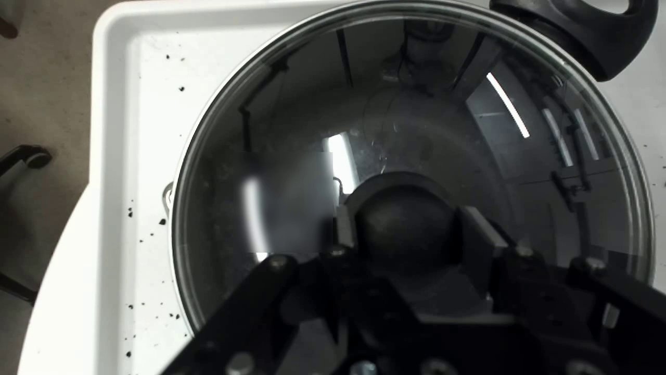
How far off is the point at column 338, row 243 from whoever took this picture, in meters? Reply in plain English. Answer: The distance between the lens and the point at column 338, row 243 is 0.134 meters.
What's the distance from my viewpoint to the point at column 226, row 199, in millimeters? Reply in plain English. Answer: The point at column 226, row 199 lies at roughly 216 millimeters from the camera.
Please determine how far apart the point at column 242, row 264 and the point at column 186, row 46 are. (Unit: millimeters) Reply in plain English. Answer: The distance of the point at column 242, row 264 from the point at column 186, row 46 is about 219 millimeters.
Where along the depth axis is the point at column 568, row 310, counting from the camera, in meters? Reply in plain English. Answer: The point at column 568, row 310 has a depth from the camera of 0.093 meters.
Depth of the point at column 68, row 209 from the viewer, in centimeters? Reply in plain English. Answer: The point at column 68, row 209 appears at a camera distance of 106.8 centimeters.
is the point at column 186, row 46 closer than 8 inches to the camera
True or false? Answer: False.
